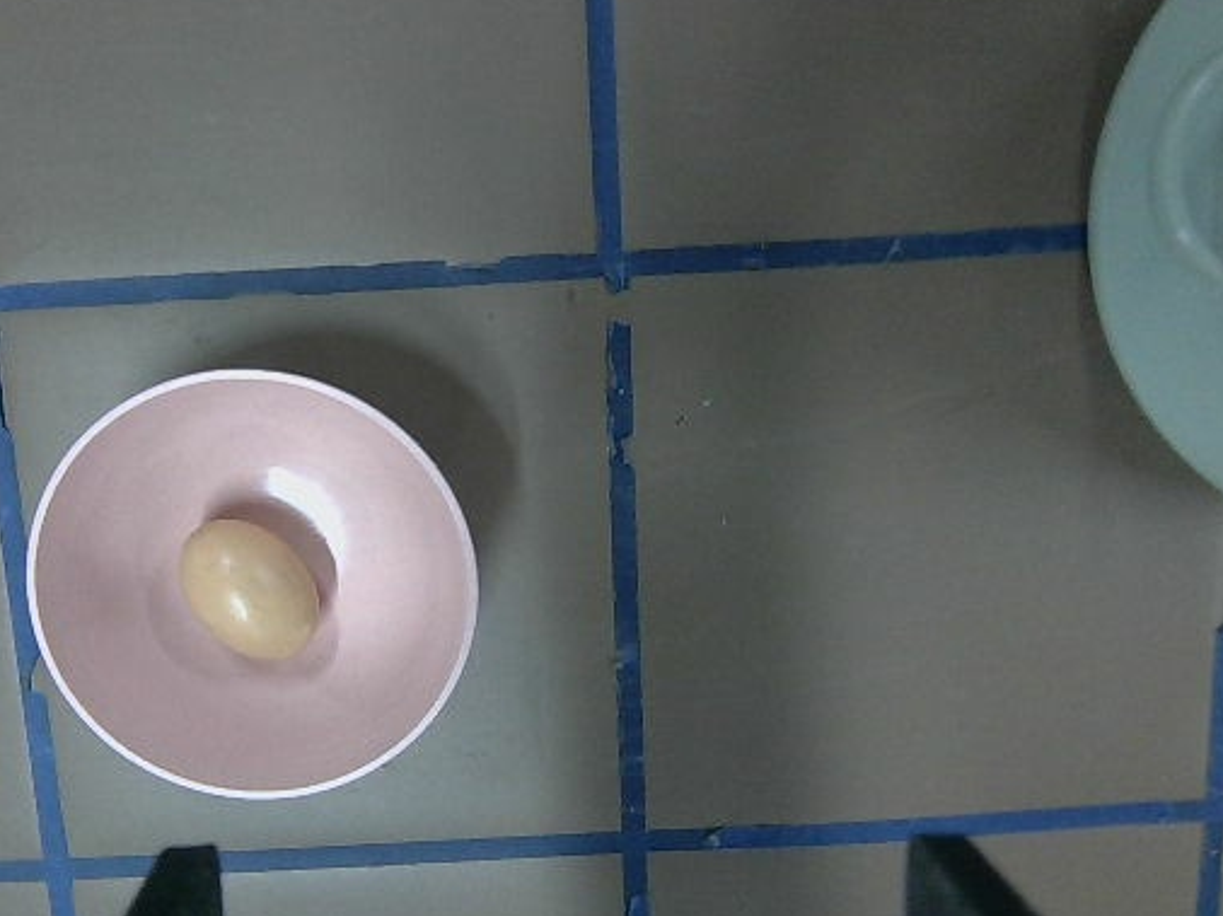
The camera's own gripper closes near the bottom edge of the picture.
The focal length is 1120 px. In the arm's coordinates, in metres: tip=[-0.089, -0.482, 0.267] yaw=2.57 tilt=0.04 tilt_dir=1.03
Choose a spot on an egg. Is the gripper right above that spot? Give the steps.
Egg: pixel (250, 586)
Going straight down, the gripper lands at: (503, 508)
Offset right in the picture ≈ -0.093 m
Offset up in the picture ≈ -0.020 m
Picture right, in the arm's axes = (cos(yaw), sin(yaw)) = (cos(2.57), sin(2.57)) = (-0.841, 0.541)
Picture up, in the arm's axes = (-sin(yaw), cos(yaw)) = (-0.541, -0.841)
Move = offset right × picture right + offset up × picture up = -0.093 × (-0.841, 0.541) + (-0.020) × (-0.541, -0.841) = (0.089, -0.033) m
Target = tip + move = (-0.089, -0.482) + (0.089, -0.033) = (0.000, -0.515) m
Distance to move = √(0.089² + (-0.033)²) = 0.095 m
Lined up (within 0.02 m)? 0.095 ≥ 0.02, so no
